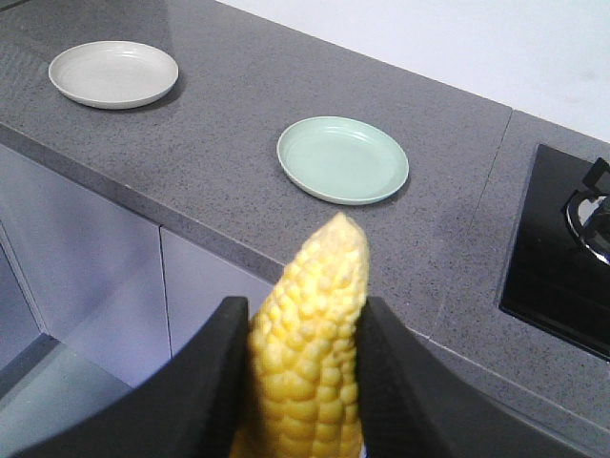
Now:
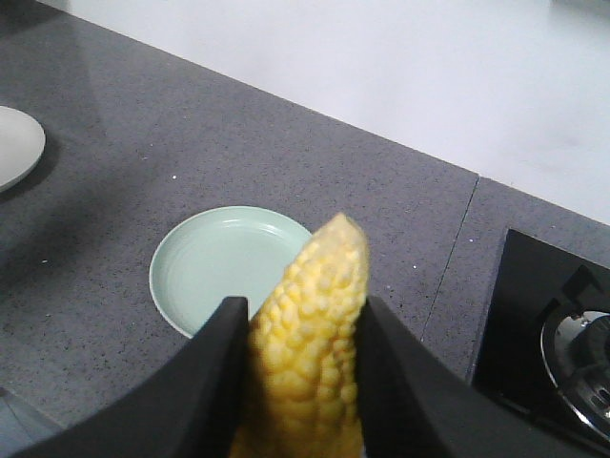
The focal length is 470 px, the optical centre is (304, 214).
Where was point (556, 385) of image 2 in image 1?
[578, 235]
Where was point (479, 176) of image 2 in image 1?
[513, 109]
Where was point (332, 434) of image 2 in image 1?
moved
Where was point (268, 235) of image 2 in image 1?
[354, 138]
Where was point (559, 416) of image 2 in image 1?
[583, 257]
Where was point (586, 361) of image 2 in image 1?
[602, 221]
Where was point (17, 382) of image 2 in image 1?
[198, 216]
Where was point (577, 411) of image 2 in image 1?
[596, 254]
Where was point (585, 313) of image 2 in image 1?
[599, 197]
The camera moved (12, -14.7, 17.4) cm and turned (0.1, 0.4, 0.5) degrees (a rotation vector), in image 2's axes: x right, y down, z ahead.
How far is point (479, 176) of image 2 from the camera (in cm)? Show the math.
In image 1: (513, 109)
Lens distortion: small
With the camera's turn undone = (513, 109) rotated by (-0.1, -0.4, -0.5) degrees = (508, 108)
Parallax in y = 108 - 176 = -68 px
Pixels from centre = 108 - 214 = -106 px
Depth = (focal length * move down - pixels from centre * move ahead) / parallax = (470 * (-14.7) - (-106) * 17.4) / (-68) = (-6909 - (-1844.4)) / (-68) = -5064.6 / (-68) = 74.5 cm
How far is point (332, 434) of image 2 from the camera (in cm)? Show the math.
In image 1: it moved, so can't triangulate
Depth ≈ 10.8 cm
